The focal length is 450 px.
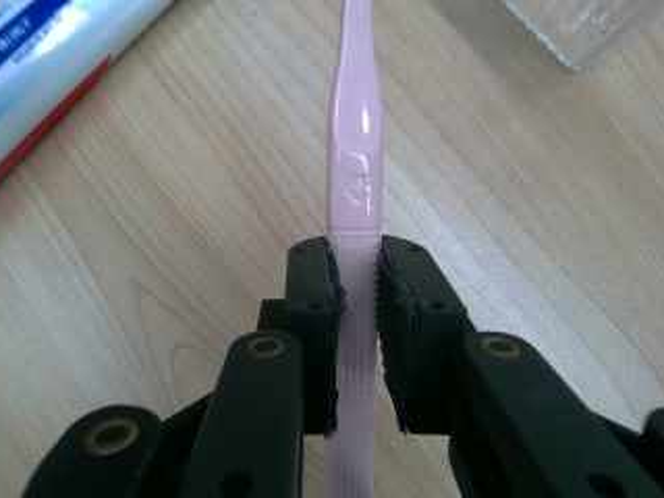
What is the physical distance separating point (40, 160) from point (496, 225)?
186 millimetres

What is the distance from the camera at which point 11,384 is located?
17.2cm

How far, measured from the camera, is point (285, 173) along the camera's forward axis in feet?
0.586

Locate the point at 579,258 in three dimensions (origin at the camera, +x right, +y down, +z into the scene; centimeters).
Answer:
(9.3, 0.4, 17.3)

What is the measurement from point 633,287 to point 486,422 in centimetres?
14.3

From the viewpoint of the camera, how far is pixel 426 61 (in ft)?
0.599

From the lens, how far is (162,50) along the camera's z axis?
0.609 feet

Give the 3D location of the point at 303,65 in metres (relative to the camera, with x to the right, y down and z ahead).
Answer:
(-0.012, -0.075, 0.184)

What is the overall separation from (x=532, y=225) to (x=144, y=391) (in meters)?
0.162

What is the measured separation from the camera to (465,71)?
0.182 m

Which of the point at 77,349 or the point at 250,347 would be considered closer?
the point at 250,347

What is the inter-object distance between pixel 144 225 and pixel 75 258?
0.031 m

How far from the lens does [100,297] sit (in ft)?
0.573

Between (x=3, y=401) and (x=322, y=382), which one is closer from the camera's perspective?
(x=322, y=382)

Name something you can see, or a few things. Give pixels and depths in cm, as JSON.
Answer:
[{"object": "container", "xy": [579, 25], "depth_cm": 16.1}]

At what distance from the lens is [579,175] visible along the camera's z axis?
17.6 centimetres

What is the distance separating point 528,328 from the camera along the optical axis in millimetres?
170
